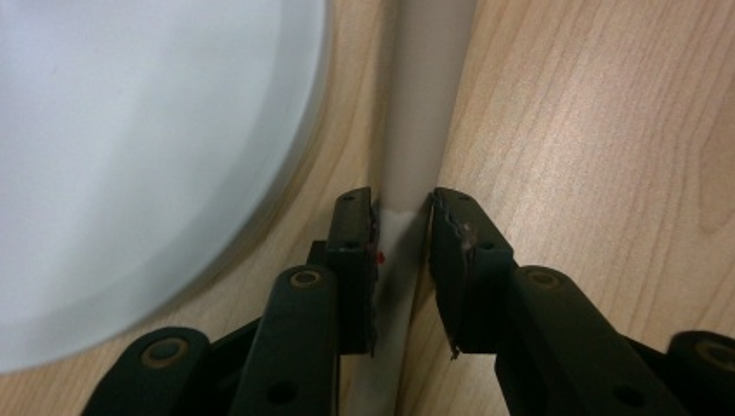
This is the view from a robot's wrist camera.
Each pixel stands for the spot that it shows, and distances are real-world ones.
Input: Estimate the distance that separates point <129, 267> and point <281, 144>. Use a full sentence.
Output: In the real scene, point <129, 267> and point <281, 144> are separated by 56 millimeters, point to point.
Input: Under 50 millimeters from the camera, point <129, 267>? (Y/N)
Output: N.
Input: camera to point <92, 217> distance pls
Use a full sentence.
Output: The estimated depth of point <92, 217> from the camera is 108 millimeters.
Input: Estimate depth: point <704, 255>. Tell me briefly.
Output: The distance from the camera to point <704, 255> is 111 millimeters.
Input: How far from the camera would you say point <571, 61> is? Use a full sentence.
Output: In this image, the depth of point <571, 61> is roughly 114 millimeters.
Input: Please verify whether the lens is less than 200 millimeters from point <269, 120>. (Y/N)
Output: Y.
Input: Estimate the camera's range to point <281, 144>. Use a full sentence.
Output: Seen from the camera, point <281, 144> lies at a depth of 105 millimeters.
